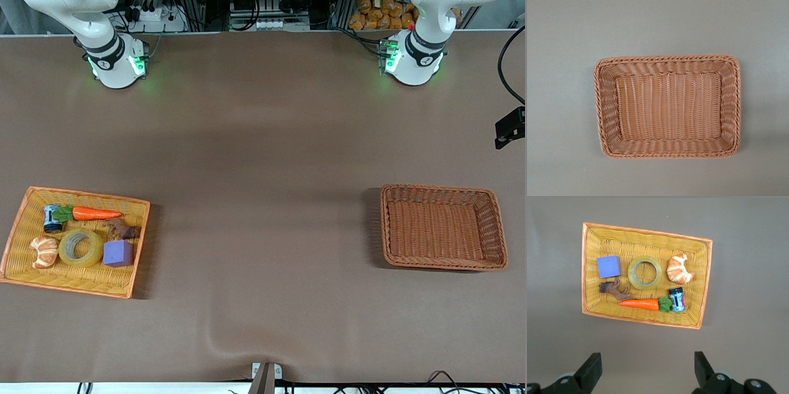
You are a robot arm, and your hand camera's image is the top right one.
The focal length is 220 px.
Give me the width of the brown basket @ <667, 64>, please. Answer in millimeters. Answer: About 243 millimeters
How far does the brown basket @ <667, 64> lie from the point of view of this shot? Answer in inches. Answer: About 21.1 inches
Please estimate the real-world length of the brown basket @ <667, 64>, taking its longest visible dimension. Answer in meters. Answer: About 0.346 meters
